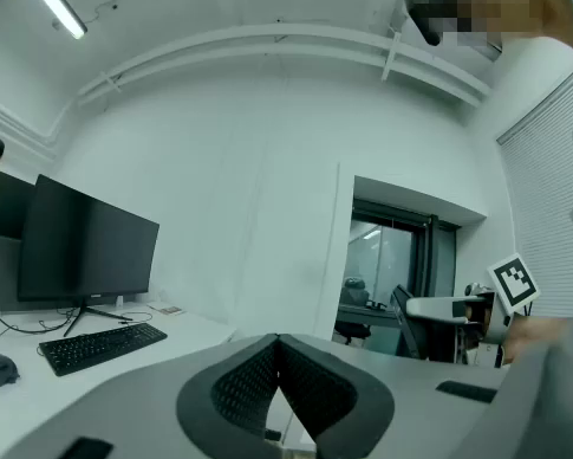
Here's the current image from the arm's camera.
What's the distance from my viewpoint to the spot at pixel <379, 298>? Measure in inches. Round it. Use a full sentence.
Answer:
The spot at pixel <379, 298> is at a depth of 48 inches.
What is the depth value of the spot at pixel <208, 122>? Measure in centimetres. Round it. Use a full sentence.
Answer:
The distance from the camera to the spot at pixel <208, 122> is 133 centimetres.
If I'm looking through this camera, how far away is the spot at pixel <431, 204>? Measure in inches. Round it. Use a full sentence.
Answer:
The camera sees the spot at pixel <431, 204> at a depth of 45 inches.
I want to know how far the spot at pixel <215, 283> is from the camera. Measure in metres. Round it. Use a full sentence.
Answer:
The range from the camera to the spot at pixel <215, 283> is 0.96 metres.
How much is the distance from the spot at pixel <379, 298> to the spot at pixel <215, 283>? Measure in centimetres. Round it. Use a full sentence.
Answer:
The straight-line distance between the spot at pixel <379, 298> and the spot at pixel <215, 283> is 117 centimetres.
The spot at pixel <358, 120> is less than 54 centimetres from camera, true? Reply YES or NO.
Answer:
NO
